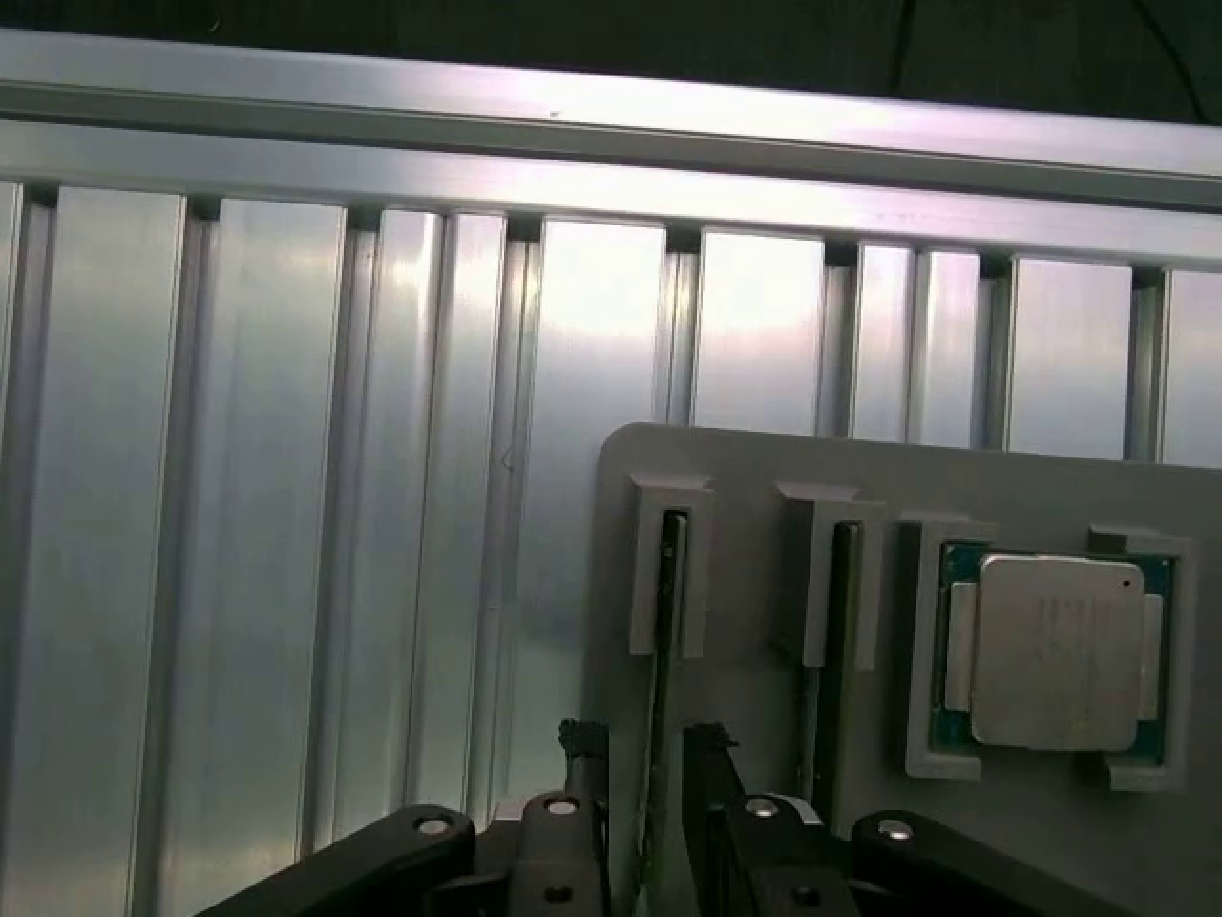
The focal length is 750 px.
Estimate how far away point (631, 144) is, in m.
0.189
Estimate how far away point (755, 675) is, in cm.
17.7
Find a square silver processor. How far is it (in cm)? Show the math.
Location: (1058, 619)
Opposite edges: (1054, 750), (1062, 557)
Span in the image = sqrt((1062 - 1054)^2 + (750 - 557)^2) = 193 px
Real span: about 4.3 cm
Depth = focal length * real span / span in the image = 750 * 4.3 / 193 = 16.7 cm
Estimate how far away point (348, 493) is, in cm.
18.3
